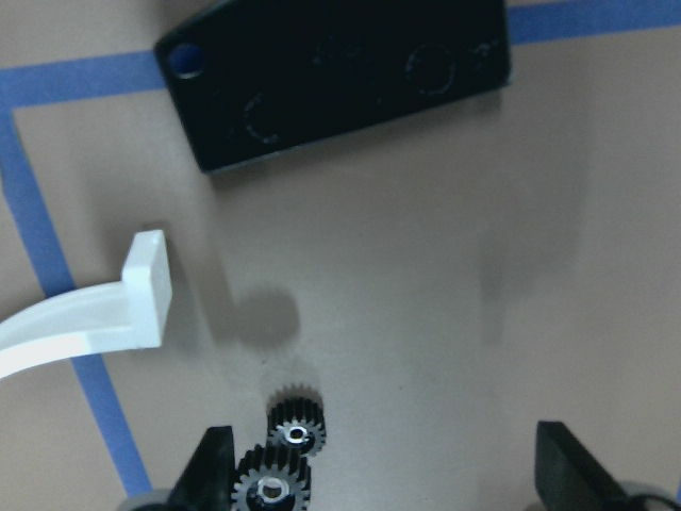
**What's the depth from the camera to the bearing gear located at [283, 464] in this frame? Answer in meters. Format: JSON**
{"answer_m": 0.166}

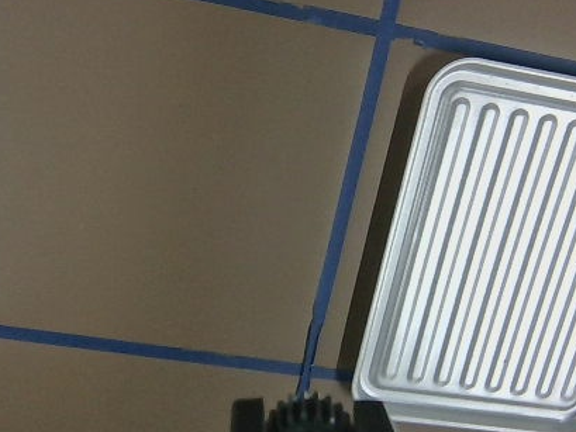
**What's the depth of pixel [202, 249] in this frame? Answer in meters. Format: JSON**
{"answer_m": 0.432}

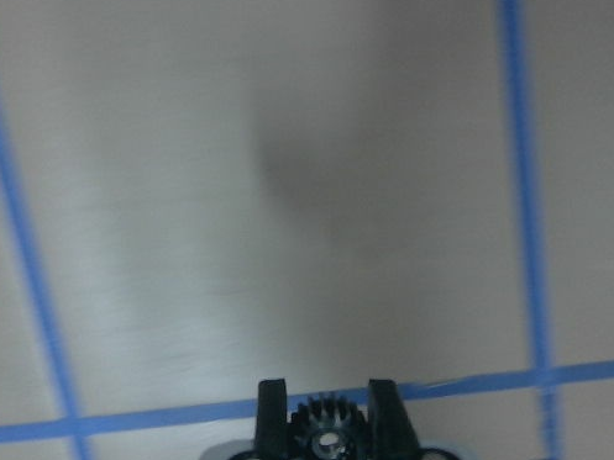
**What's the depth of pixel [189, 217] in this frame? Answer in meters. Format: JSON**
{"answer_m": 0.268}

